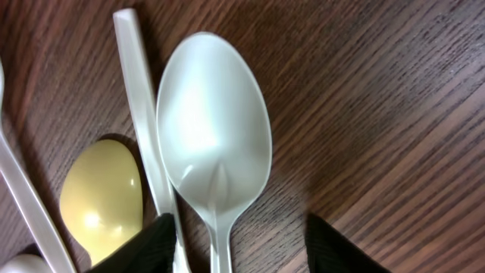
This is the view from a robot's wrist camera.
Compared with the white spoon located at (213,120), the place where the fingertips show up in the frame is lower.
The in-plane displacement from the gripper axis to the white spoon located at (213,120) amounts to 0.4 inches to the left and 1.6 inches up.
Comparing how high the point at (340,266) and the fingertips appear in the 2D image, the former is lower.
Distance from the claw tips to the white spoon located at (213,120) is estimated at 1.7 inches.
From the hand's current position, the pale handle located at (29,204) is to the left.
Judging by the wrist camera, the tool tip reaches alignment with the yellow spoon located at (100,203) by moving up.
